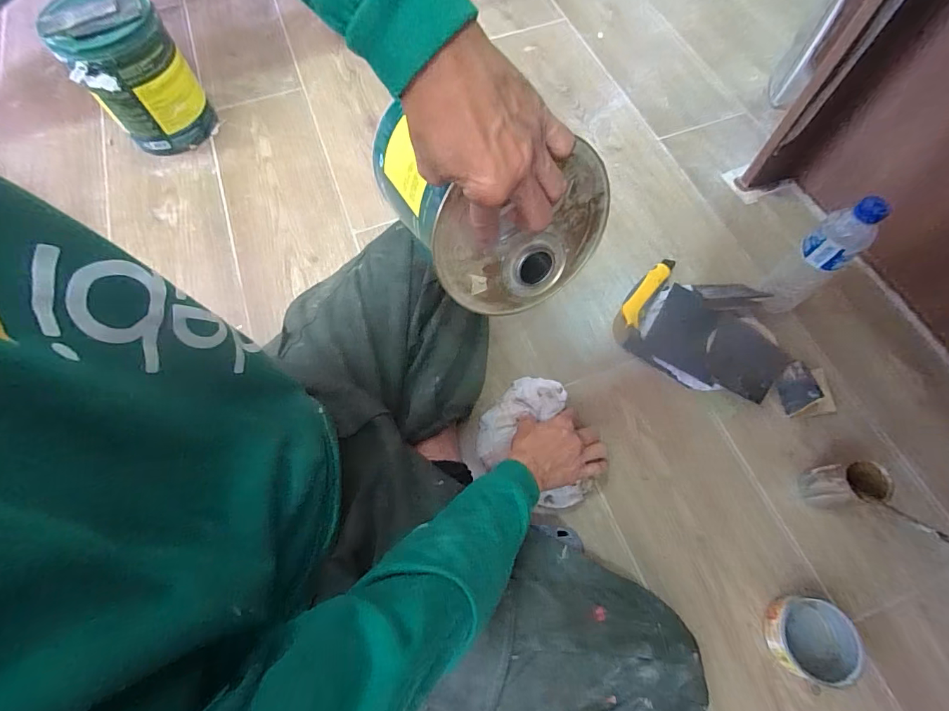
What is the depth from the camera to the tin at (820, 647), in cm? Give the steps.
Edges: (766, 641), (862, 642)
Actual size across the line of sight ≈ 11.0 cm
Size in pixels = √((862 − 766)² + (642 − 641)²) = 96 px
Focal length ≈ 450 px
Distance = focal length × actual size / size in pixels = 450 × 11.0 / 96 = 51.6 cm
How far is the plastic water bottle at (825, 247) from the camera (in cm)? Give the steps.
Edges: (762, 308), (884, 199)
Actual size across the line of sight ≈ 22.8 cm
Size in pixels = √((884 − 762)² + (308 − 199)²) = 164 px
Distance = focal length × actual size / size in pixels = 450 × 22.8 / 164 = 62.6 cm
